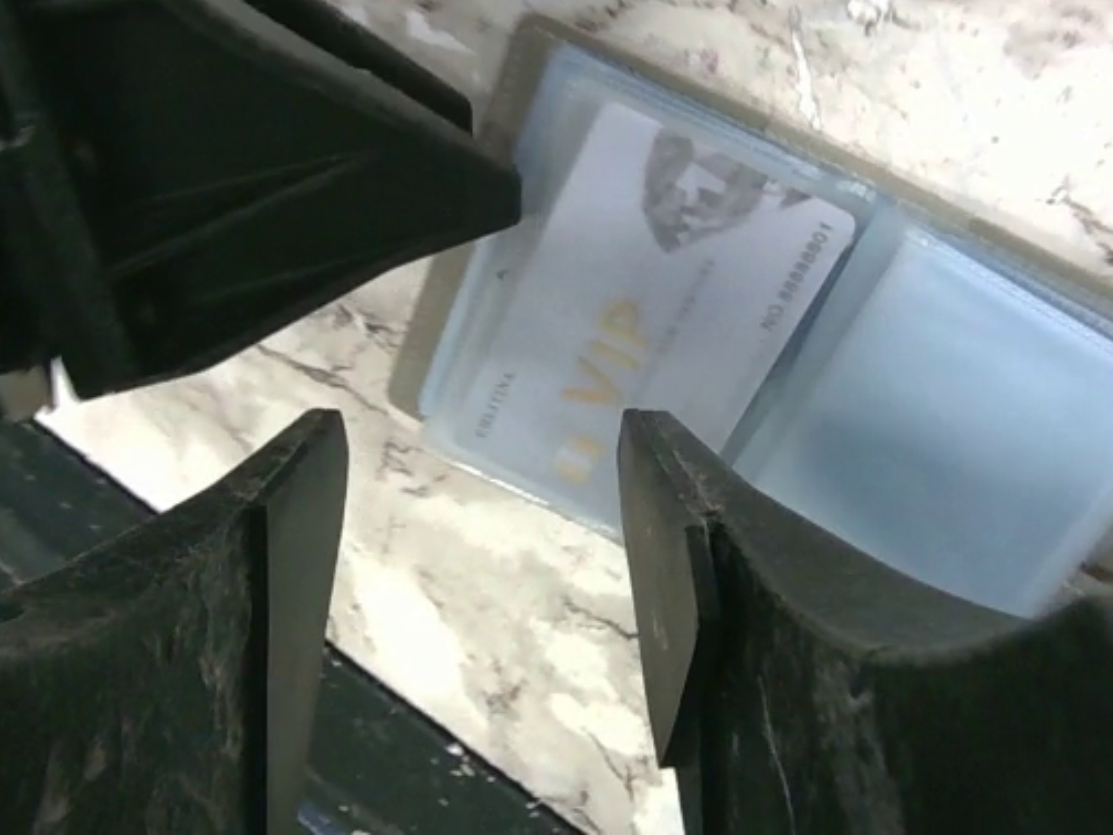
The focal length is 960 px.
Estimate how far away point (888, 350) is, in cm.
17.5
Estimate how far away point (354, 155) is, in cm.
16.1
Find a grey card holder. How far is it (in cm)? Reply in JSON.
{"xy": [972, 405], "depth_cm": 17.0}
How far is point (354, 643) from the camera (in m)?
0.279
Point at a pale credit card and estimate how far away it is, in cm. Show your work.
Pixel: (674, 272)
Edge pixels: (527, 262), (757, 390)
Size in the image = √((757 - 527)² + (390 - 262)²) = 263 px
True size ≈ 5.3 cm
Depth = focal length × true size / size in the image = 960 × 5.3 / 263 = 19.3 cm
